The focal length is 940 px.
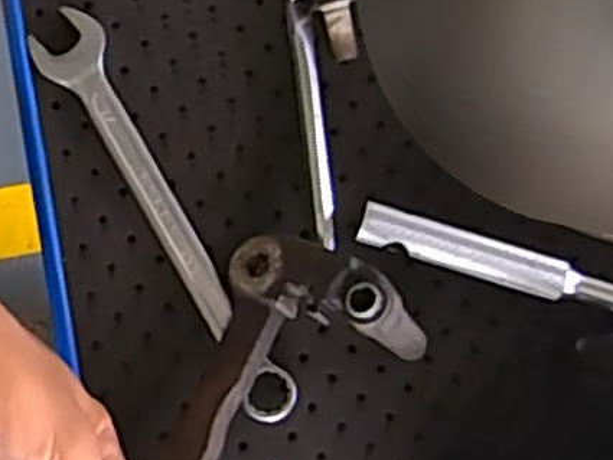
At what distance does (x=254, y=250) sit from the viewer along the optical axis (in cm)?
41.3

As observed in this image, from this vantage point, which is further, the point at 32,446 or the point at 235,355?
the point at 235,355

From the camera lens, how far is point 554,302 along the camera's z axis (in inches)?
17.41

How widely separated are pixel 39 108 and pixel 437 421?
23.2 cm

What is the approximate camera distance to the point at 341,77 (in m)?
0.453

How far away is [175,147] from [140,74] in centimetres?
3.8

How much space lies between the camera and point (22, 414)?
292mm

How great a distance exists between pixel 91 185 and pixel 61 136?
0.027 m

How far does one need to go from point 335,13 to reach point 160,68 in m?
0.085

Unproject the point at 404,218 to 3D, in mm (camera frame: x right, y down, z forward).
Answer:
(44, -5, 430)

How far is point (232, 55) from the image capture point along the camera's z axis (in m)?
0.446

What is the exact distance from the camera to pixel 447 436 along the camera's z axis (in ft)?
1.414

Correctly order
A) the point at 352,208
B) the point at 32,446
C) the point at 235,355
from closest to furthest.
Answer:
1. the point at 32,446
2. the point at 235,355
3. the point at 352,208

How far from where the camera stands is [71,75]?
1.401ft

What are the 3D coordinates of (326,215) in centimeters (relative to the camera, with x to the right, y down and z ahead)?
(0.9, -0.7, 43.9)

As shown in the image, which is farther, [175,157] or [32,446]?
[175,157]

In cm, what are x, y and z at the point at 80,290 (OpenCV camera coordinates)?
(-10.2, 2.7, 41.7)

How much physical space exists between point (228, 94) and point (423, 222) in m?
0.108

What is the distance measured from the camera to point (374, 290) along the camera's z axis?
0.385 metres

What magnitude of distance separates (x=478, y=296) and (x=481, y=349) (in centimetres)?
2.5

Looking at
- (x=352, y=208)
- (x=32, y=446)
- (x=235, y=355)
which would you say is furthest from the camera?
(x=352, y=208)

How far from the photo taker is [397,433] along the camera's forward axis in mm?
430
